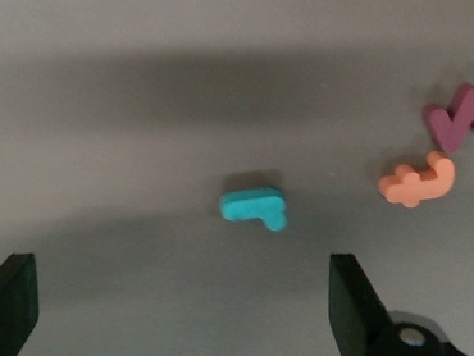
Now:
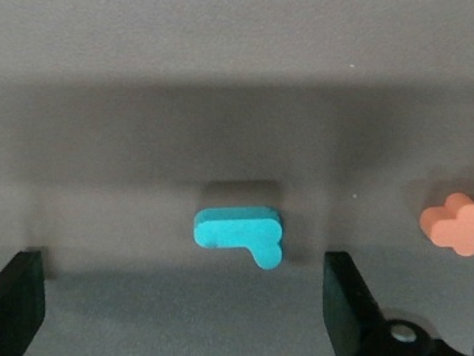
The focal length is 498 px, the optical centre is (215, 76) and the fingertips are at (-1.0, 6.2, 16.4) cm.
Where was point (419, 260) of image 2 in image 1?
[379, 213]
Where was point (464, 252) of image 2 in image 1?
[409, 205]
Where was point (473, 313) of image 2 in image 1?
[419, 246]
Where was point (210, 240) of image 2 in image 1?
[234, 214]
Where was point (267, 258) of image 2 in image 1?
[274, 223]
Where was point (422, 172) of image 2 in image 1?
[378, 152]
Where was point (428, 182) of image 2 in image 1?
[382, 159]
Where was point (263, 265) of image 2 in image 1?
[272, 228]
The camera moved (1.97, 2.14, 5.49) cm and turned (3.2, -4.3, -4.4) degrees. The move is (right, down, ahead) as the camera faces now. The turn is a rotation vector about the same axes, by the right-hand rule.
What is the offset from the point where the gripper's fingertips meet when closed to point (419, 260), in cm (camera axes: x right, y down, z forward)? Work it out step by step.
Match in image 1: (379, 213)
Lens distortion: small
Without the rotation = (379, 213) rotated by (-3.2, 4.3, 4.4) degrees = (412, 262)
Disparity in x = 412 − 419 = -7 px, too small to triangulate
Depth ≈ 15.7 cm
Right of the camera = (x − centre x) × depth / focal length = (419 − 215) × 15.7 / 498 = 6.4 cm
Down from the camera = (y − centre y) × depth / focal length = (260 − 76) × 15.7 / 498 = 5.8 cm
From the fingertips = (right, down, depth) − fingertips = (6.4, 5.8, 15.7) − (-1.0, 6.2, 16.4) = (7.4, -0.4, -0.7) cm
Between the fingers? no
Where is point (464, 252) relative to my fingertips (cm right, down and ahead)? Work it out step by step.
Match in image 1: (409, 205)
Lens distortion: small
Without the rotation = (409, 205) rotated by (-3.2, 4.3, 4.4) degrees = (445, 257)
Disparity in x = 445 − 464 = -19 px
Pixels from centre = 445 − 215 = 230 px
Depth = (focal length × move right − pixels from centre × move ahead) / disparity = (498 × 1.97 − 230 × 5.49) / (-19) = (981.06 − 1262.7) / (-19) = -281.64 / (-19) = 14.8 cm
Right of the camera = (x − centre x) × depth / focal length = (464 − 215) × 14.8 / 498 = 7.4 cm
Down from the camera = (y − centre y) × depth / focal length = (252 − 76) × 14.8 / 498 = 5.2 cm
From the fingertips = (right, down, depth) − fingertips = (7.4, 5.2, 14.8) − (-1.0, 6.2, 16.4) = (8.4, -1.0, -1.6) cm
Between the fingers? no
